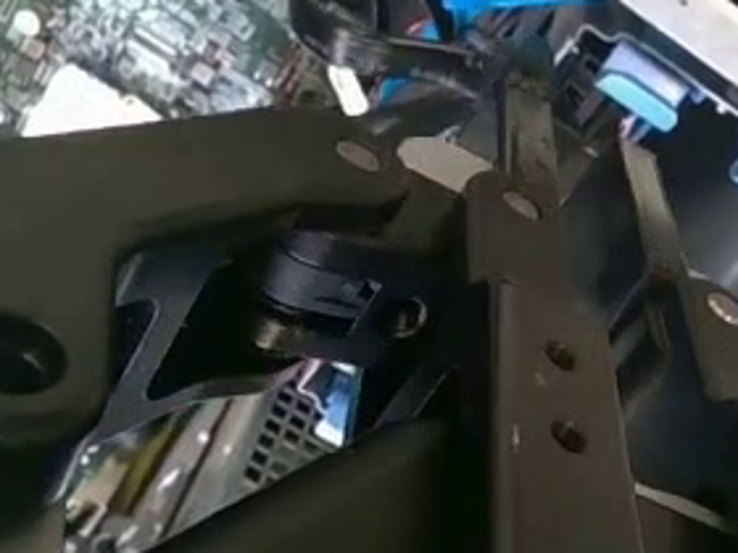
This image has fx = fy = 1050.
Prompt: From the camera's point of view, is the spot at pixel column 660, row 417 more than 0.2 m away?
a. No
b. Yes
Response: a

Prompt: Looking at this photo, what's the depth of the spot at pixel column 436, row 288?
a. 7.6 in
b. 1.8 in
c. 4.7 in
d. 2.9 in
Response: c

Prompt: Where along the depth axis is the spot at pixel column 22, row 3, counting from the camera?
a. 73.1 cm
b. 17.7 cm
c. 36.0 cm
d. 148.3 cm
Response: c

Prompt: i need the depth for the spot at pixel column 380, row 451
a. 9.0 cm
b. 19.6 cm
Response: a

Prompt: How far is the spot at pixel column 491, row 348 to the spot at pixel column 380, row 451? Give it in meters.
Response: 0.014 m

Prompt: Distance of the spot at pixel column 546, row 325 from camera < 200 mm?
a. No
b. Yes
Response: b

